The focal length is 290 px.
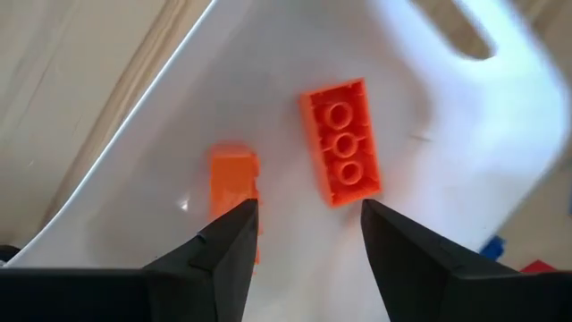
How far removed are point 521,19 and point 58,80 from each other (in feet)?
0.878

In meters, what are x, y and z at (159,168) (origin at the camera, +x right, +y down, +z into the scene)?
(-0.070, 0.003, 0.156)

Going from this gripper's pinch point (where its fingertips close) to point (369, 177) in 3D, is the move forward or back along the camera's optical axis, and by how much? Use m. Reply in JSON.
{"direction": "forward", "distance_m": 0.053}

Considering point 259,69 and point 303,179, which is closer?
point 259,69

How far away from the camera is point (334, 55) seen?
0.161m

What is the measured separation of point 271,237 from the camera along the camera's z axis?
0.594 ft

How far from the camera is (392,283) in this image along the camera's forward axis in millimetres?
82

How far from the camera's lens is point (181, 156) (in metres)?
0.157

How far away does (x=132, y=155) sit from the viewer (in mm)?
151

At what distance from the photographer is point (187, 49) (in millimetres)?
144

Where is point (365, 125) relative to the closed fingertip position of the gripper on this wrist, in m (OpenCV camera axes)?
(0.031, -0.039, 0.044)

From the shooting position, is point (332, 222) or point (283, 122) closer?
point (283, 122)

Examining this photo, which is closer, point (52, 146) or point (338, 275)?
point (52, 146)

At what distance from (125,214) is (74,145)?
4.3cm

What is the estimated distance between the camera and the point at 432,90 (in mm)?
167

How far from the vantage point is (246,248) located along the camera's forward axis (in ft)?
0.279

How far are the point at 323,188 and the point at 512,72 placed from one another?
3.91 inches

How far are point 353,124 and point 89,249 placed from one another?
158 millimetres

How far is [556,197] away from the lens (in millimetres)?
229

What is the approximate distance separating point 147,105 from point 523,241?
293 millimetres

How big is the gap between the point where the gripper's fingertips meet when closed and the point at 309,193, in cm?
7.0

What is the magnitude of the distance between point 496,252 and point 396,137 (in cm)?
11.5

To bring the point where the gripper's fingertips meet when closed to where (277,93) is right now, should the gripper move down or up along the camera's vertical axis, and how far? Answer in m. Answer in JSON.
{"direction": "up", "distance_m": 0.058}

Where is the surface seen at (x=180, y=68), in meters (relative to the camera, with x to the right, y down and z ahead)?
(-0.055, -0.048, 0.146)

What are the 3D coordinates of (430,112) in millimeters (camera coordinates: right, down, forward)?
(86, -31, 174)
